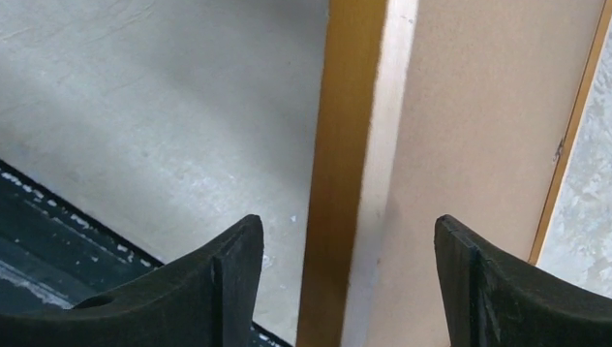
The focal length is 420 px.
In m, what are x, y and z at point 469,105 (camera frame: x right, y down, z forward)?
(0.072, -0.030, 0.179)

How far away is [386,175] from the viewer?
122 mm

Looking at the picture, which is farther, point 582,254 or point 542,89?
point 582,254

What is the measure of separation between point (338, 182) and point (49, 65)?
0.255 metres

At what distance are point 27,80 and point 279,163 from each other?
0.569 feet

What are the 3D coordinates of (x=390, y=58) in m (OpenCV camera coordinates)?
(0.022, -0.030, 0.108)

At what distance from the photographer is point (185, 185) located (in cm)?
33.5

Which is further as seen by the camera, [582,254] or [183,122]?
[582,254]

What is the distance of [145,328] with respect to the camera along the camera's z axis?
0.067m

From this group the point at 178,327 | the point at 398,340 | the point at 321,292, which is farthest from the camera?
the point at 398,340

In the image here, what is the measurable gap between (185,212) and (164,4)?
5.99 inches

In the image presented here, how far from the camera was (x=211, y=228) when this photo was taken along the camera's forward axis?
1.143ft

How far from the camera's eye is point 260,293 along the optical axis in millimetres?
378

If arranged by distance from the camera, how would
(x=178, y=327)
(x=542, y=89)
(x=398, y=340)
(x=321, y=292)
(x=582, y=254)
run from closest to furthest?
(x=178, y=327) < (x=321, y=292) < (x=398, y=340) < (x=542, y=89) < (x=582, y=254)

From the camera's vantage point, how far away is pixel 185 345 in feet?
0.268

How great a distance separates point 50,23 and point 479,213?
0.948 ft

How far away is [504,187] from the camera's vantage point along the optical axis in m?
0.243

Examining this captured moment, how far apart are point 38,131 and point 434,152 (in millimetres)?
273

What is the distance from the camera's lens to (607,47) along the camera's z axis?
0.349 m

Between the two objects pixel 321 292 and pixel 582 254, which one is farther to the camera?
pixel 582 254

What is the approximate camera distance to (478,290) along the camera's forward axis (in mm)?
93

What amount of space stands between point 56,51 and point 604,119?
458mm

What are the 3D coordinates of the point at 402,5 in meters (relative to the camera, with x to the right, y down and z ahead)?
(0.024, -0.042, 0.104)
